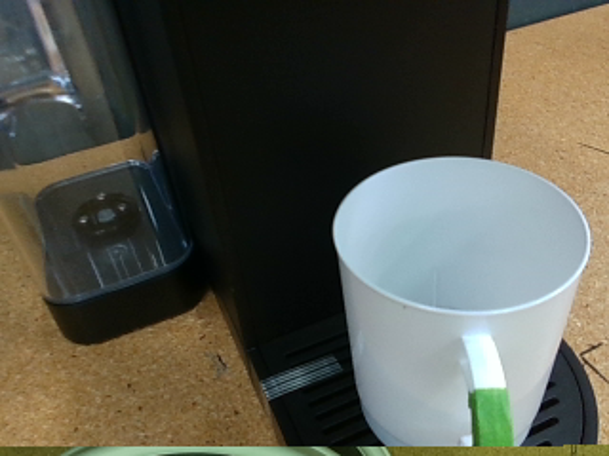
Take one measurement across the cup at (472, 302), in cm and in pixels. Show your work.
True size ≈ 6.2 cm
Edge pixels: (345, 302), (571, 302)
Size in pixels = 571 - 345 = 226 px
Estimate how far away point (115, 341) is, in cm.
29.8
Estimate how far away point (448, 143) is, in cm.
22.7
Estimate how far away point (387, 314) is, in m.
0.157
